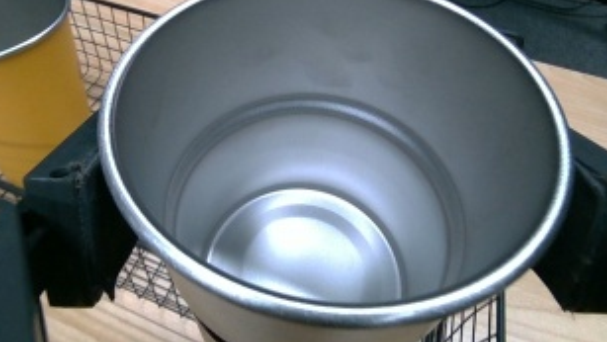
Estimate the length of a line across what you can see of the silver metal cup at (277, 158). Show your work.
Physical span ≈ 7.1 cm
Opposite edges: (101, 158), (570, 158)
Span in the image = 570 − 101 = 469 px
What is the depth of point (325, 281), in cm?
11.1
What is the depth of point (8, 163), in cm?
24.5
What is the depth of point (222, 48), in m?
0.096
